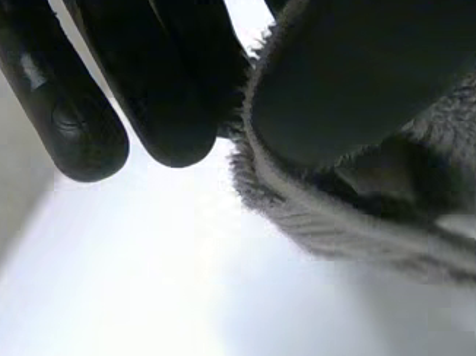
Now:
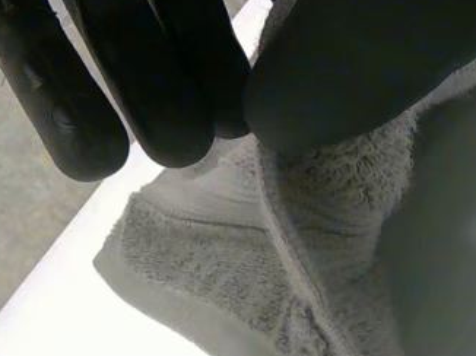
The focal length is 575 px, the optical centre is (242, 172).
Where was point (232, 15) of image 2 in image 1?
hidden
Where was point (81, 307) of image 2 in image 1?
[35, 351]
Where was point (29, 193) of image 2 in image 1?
out of view
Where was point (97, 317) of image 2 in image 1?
out of view
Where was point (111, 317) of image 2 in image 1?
out of view
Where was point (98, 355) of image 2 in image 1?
out of view
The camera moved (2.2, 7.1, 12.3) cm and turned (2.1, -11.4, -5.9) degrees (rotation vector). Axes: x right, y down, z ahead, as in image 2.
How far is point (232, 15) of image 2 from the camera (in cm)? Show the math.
Match in image 1: hidden, so can't triangulate
Depth ≈ 69.8 cm
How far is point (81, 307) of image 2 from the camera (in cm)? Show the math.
Match in image 1: (35, 351)
Lens distortion: small
Without the rotation = (35, 351) rotated by (-2.1, 11.4, 5.9) degrees = (138, 349)
Disparity in x = 138 − 81 = 57 px
Pixels from centre = 138 − 242 = -104 px
Depth = (focal length × move right − pixels from centre × move ahead) / disparity = (575 × 2.2 − (-104) × 12.3) / 57 = (1265 − (-1279.2)) / 57 = 2544.2 / 57 = 44.6 cm
